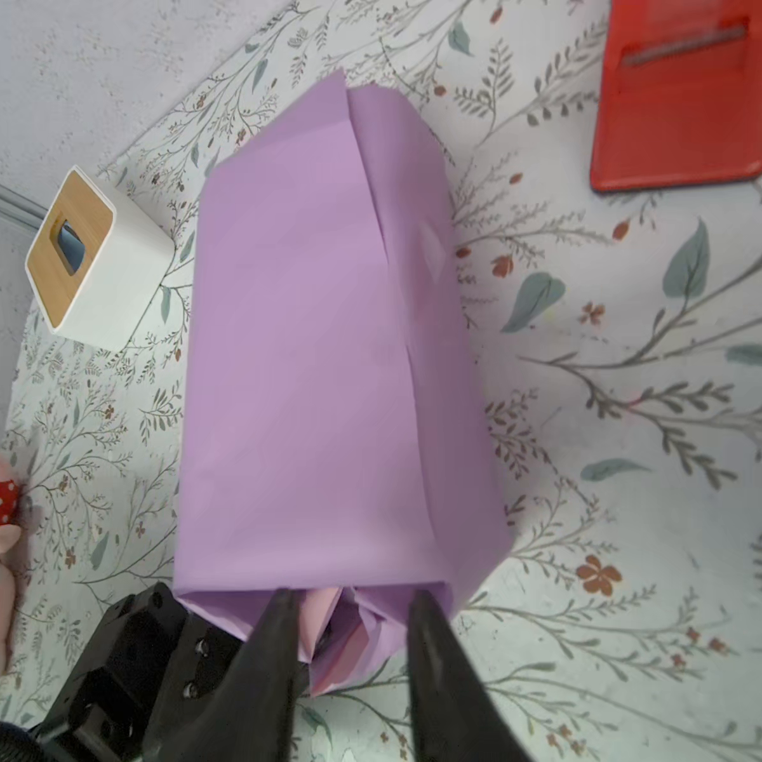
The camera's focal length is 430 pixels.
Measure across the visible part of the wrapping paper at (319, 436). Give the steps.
Real size ≈ 24.9 cm
Endpoints: (264, 129), (363, 676)
Size in the image = √((363 − 264)² + (676 − 129)²) = 556 px
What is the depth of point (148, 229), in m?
0.40
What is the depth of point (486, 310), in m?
0.22
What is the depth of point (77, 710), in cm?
18.3
